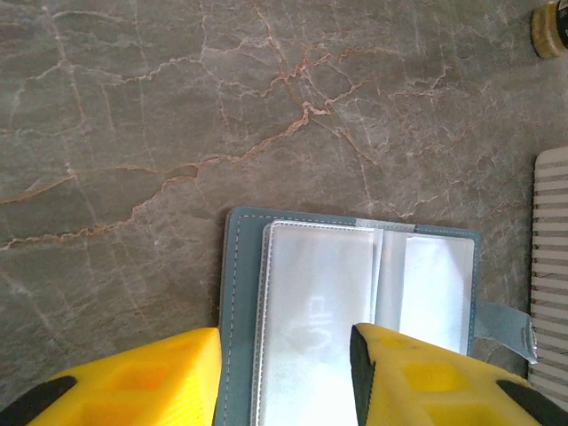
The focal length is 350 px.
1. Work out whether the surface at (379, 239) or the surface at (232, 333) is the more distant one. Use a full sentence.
Of the surface at (379, 239) and the surface at (232, 333), the one with the larger depth is the surface at (379, 239).
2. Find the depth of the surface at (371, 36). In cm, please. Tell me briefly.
The depth at the surface at (371, 36) is 16 cm.
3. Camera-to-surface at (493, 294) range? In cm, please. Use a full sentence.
As far as I can tell, the surface at (493, 294) is 22 cm from the camera.
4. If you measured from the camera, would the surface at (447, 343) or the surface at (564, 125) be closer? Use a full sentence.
Of the surface at (447, 343) and the surface at (564, 125), the camera is closer to the surface at (447, 343).
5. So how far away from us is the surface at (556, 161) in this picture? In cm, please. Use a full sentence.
In camera coordinates, the surface at (556, 161) has a depth of 24 cm.
